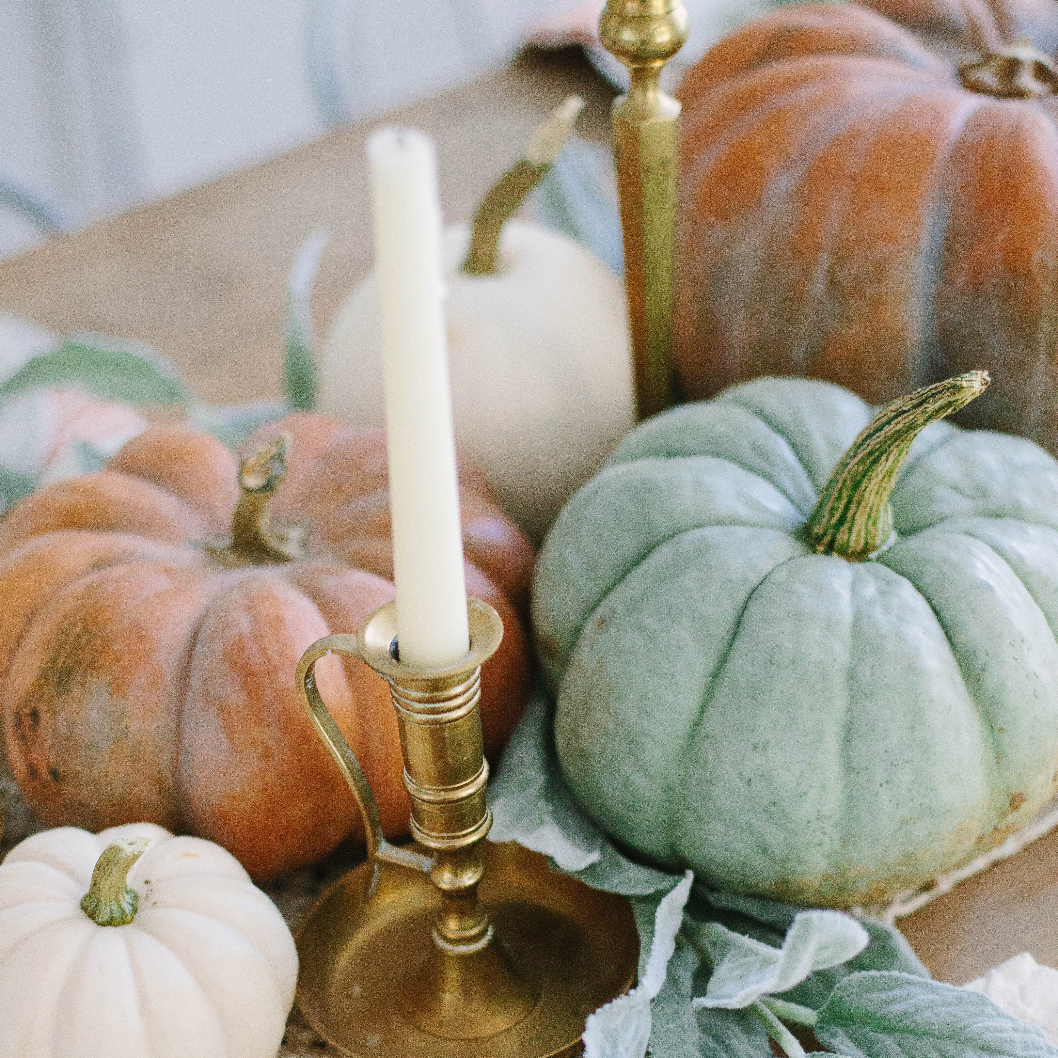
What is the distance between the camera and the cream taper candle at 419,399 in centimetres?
It's 64.8 centimetres away.

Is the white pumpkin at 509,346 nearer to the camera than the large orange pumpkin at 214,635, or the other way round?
The closer one is the large orange pumpkin.

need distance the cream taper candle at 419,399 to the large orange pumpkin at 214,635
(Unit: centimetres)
My estimate is 19.1 centimetres.

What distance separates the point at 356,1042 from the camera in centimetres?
Estimated at 77.5 centimetres.

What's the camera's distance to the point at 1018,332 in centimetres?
86.5 centimetres or so.

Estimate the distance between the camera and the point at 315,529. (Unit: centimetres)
Approximately 87.4 centimetres.

